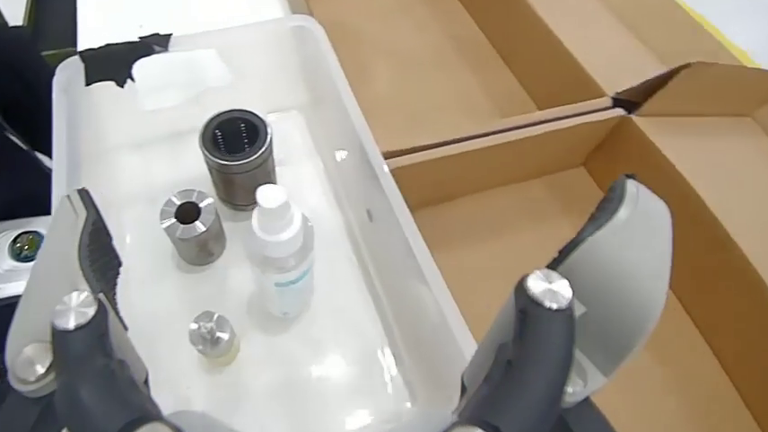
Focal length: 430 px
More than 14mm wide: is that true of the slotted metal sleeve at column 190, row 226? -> yes
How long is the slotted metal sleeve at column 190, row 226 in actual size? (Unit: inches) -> 2.3
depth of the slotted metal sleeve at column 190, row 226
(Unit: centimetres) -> 28.7
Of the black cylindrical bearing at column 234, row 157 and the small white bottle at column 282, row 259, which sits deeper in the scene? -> black cylindrical bearing
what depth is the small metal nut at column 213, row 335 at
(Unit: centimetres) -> 26.7
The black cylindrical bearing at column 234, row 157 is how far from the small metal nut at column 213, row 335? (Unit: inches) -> 4.5
